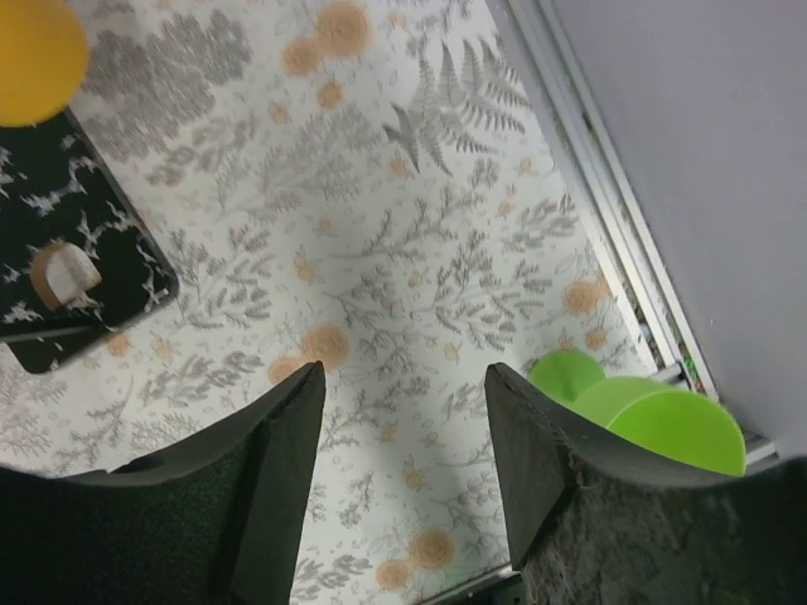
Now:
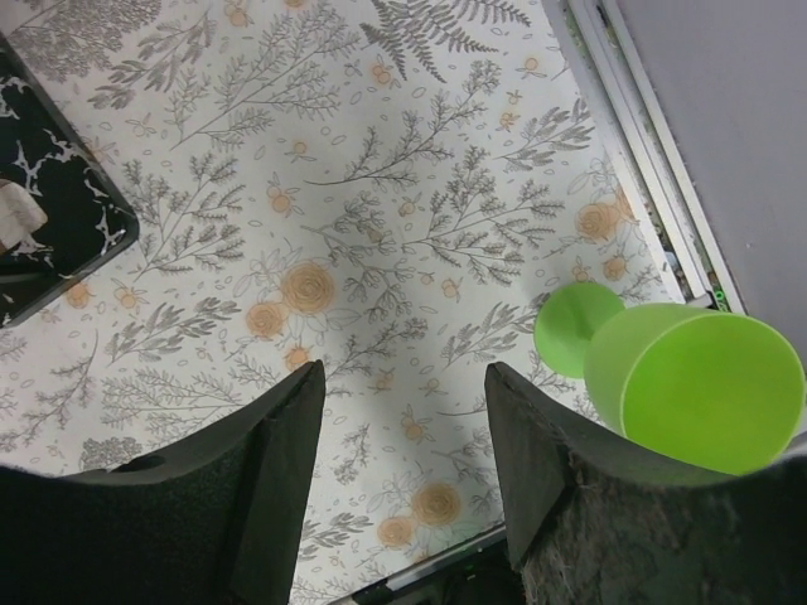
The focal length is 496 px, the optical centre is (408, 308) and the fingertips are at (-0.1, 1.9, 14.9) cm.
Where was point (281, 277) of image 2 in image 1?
[302, 336]
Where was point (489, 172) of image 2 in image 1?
[488, 252]
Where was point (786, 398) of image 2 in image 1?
[733, 461]
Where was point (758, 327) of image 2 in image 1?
[709, 401]
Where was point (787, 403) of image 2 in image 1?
[734, 465]
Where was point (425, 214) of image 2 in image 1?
[431, 287]
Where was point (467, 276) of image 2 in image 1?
[466, 342]
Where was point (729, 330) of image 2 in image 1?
[686, 403]
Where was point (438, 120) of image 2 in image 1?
[445, 207]
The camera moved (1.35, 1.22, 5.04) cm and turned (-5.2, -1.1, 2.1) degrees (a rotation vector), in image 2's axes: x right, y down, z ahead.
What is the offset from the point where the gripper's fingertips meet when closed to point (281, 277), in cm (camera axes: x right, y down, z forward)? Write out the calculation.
Match in image 1: (302, 336)
Lens distortion: small
Without the rotation = (302, 336) rotated by (5.2, 1.1, -2.1) degrees = (312, 295)
Disparity in x = 312 - 281 = 31 px
Pixels from centre = 312 - 408 = -96 px
Depth = (focal length * move right - pixels from centre * move ahead) / disparity = (496 * 1.35 - (-96) * 5.04) / 31 = (669.6 - (-483.84)) / 31 = 1153.44 / 31 = 37.2 cm
Right of the camera = (x - centre x) * depth / focal length = (281 - 408) * 37.2 / 496 = -9.5 cm
Down from the camera = (y - centre y) * depth / focal length = (277 - 308) * 37.2 / 496 = -2.3 cm
From the fingertips = (right, down, depth) - fingertips = (-9.5, -2.3, 37.2) - (-0.1, 1.9, 14.9) = (-9.4, -4.2, 22.3) cm
Between the fingers? no
